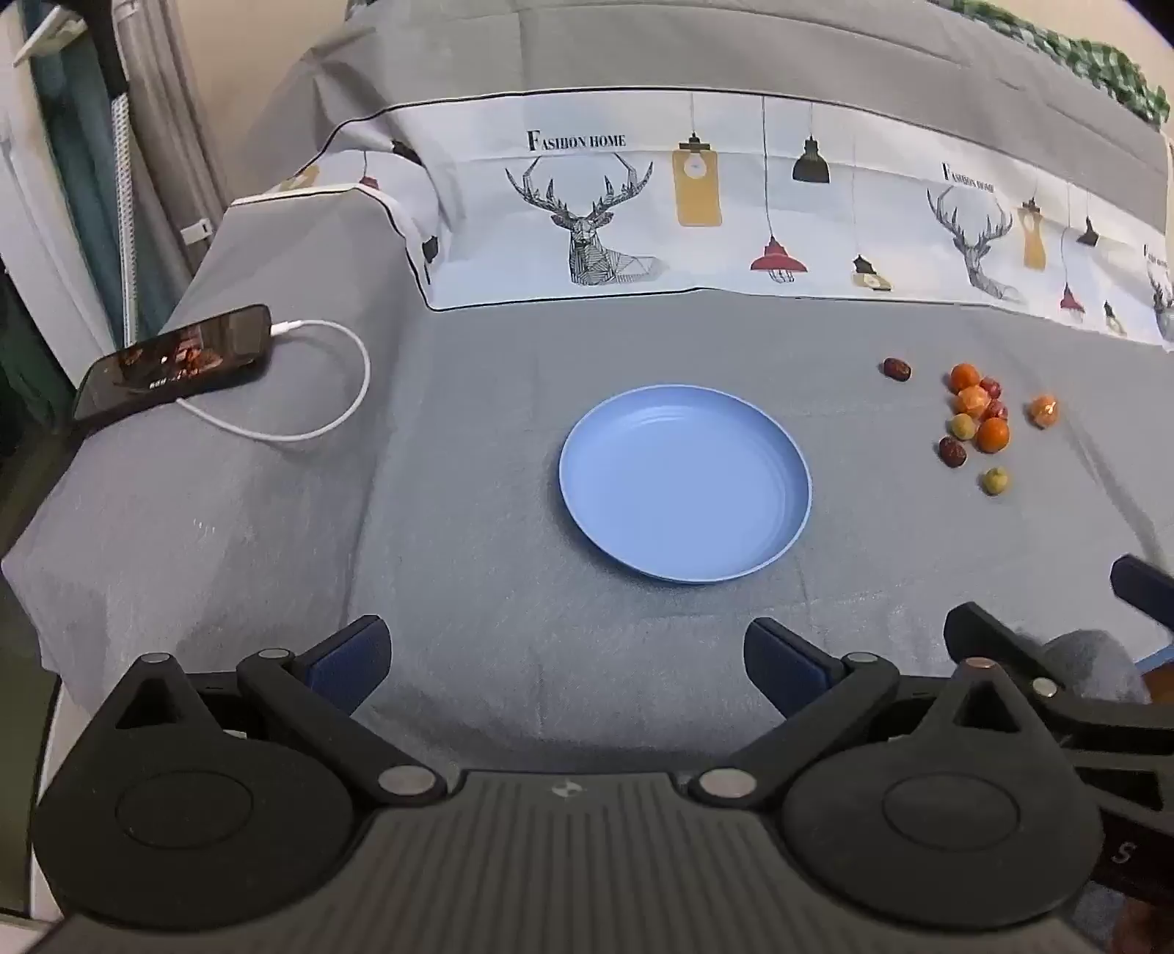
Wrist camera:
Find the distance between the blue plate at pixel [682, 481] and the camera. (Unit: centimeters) roughly 43.1 cm
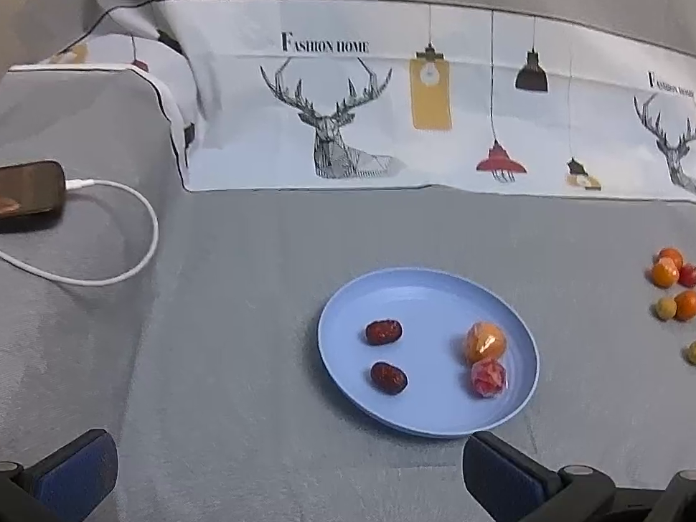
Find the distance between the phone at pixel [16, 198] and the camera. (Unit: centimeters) roughly 33.8 cm
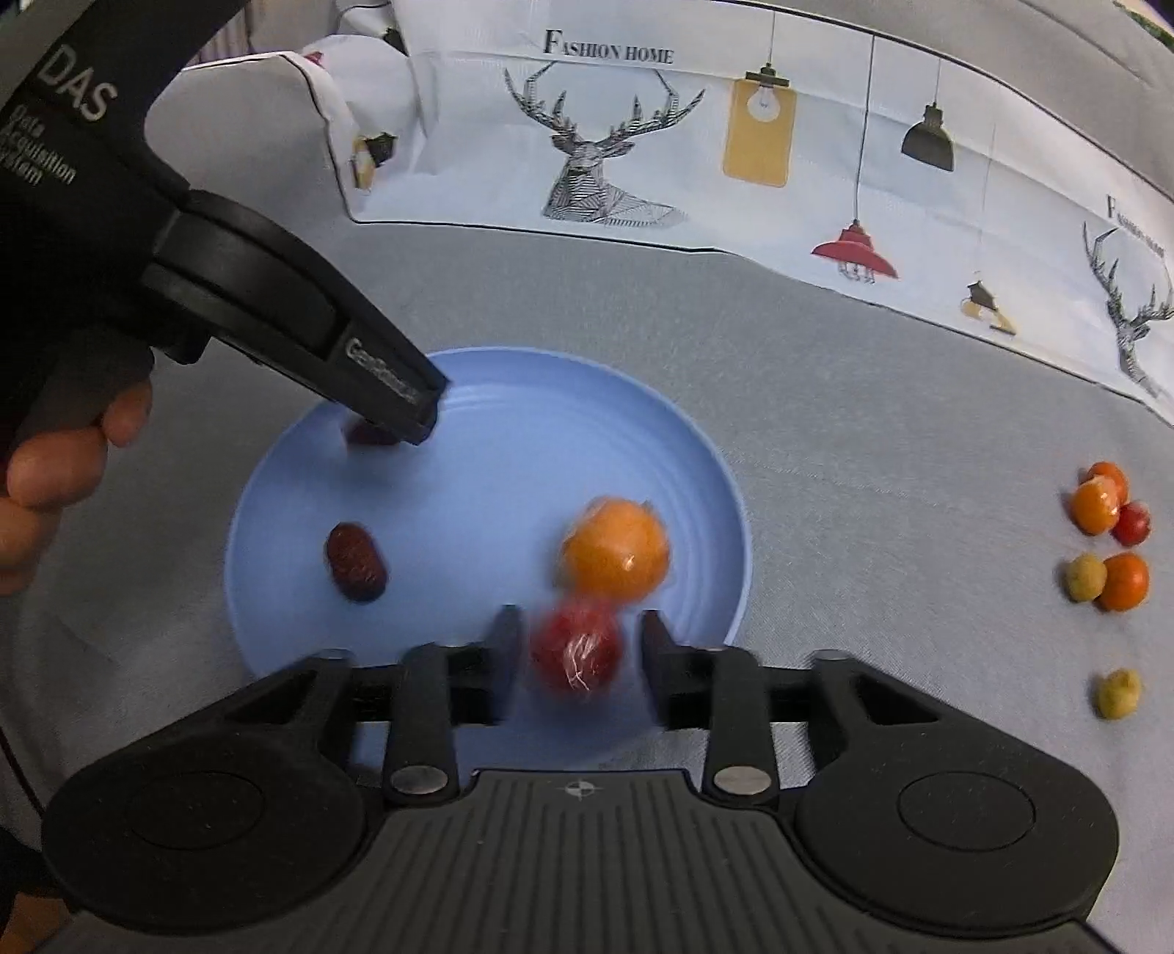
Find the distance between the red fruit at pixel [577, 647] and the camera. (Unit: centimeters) roughly 16.6 cm
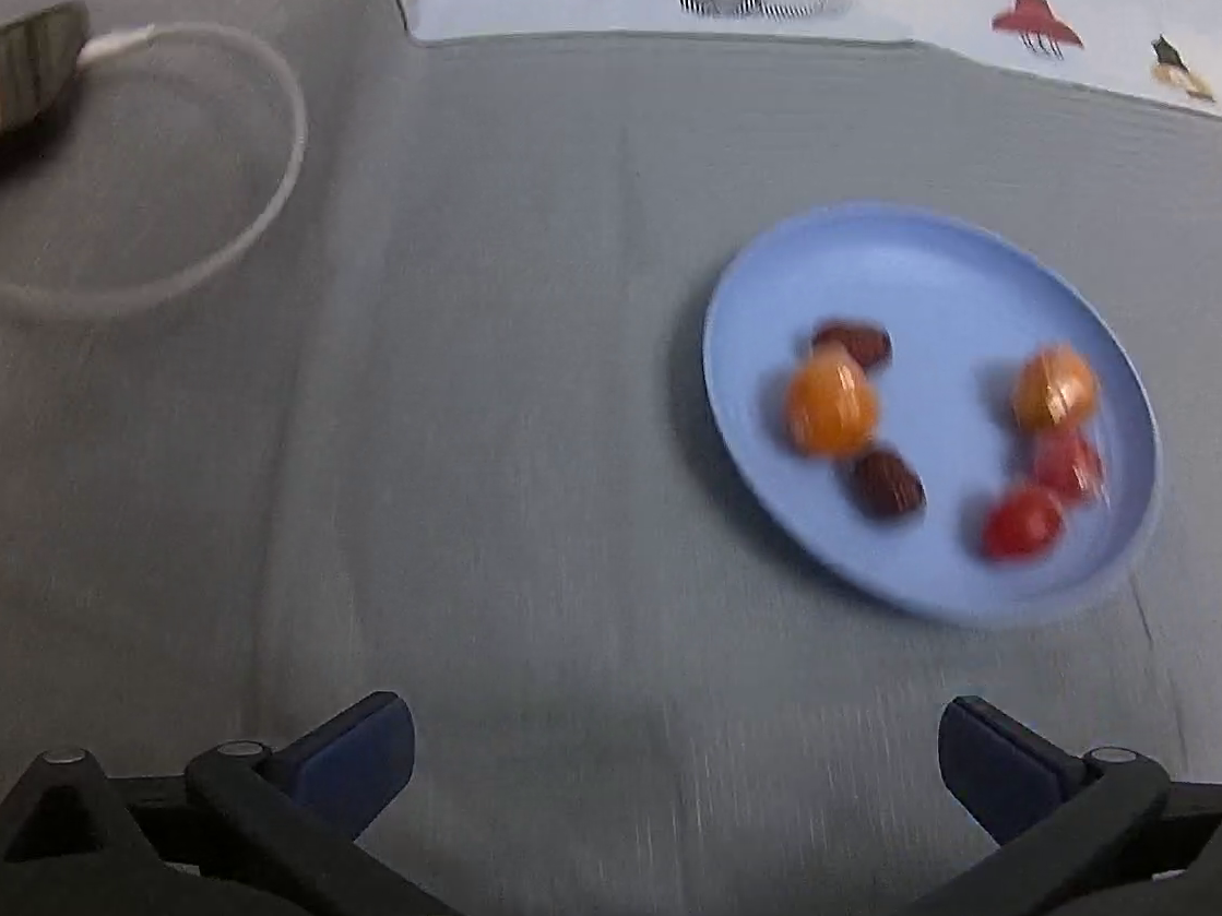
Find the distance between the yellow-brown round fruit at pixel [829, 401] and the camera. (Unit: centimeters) roughly 28.9 cm
